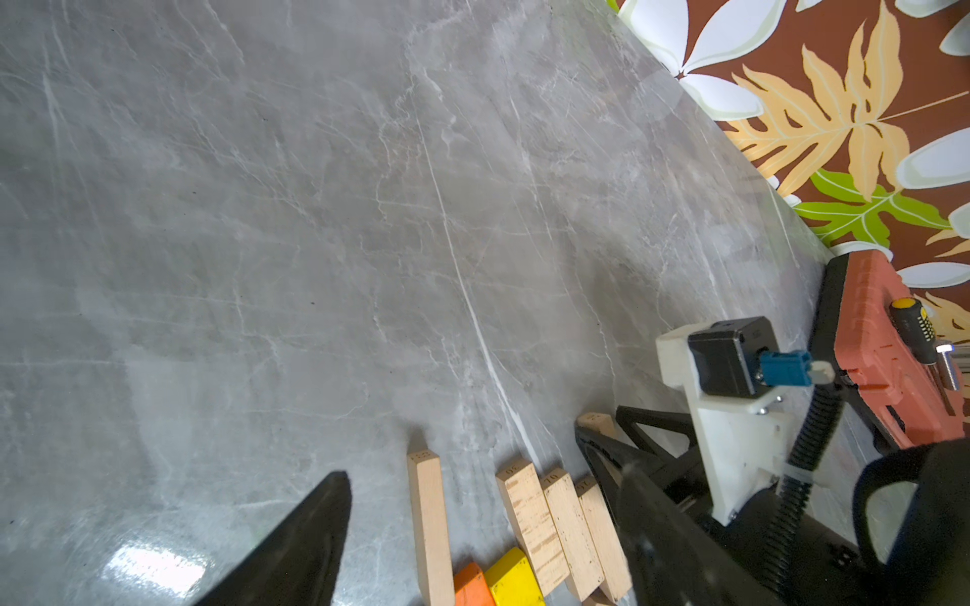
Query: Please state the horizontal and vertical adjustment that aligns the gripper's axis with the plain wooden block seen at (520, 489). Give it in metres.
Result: The in-plane displacement from the gripper axis to the plain wooden block seen at (520, 489) amounts to 0.026 metres right and 0.123 metres down.
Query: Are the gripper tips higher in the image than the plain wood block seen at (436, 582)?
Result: Yes.
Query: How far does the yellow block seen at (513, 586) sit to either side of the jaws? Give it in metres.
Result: Taken left-right from the claw, the yellow block seen at (513, 586) is located 0.019 metres right.
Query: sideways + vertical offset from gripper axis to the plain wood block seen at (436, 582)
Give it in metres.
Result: To center the plain wood block seen at (436, 582) on the tool axis, the gripper moves 0.026 metres left and 0.130 metres down.
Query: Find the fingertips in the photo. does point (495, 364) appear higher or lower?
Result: In the photo, point (495, 364) appears higher than the fingertips.
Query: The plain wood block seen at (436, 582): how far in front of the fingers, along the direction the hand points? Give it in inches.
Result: The fingertips would come level with the plain wood block seen at (436, 582) after a forward move of 1.6 inches.
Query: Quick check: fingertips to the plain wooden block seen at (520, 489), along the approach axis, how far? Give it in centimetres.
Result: The fingertips would come level with the plain wooden block seen at (520, 489) after a forward move of 8.9 centimetres.
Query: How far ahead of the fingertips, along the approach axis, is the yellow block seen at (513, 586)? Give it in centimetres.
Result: To be level with the yellow block seen at (513, 586), the gripper must still advance 5.3 centimetres.
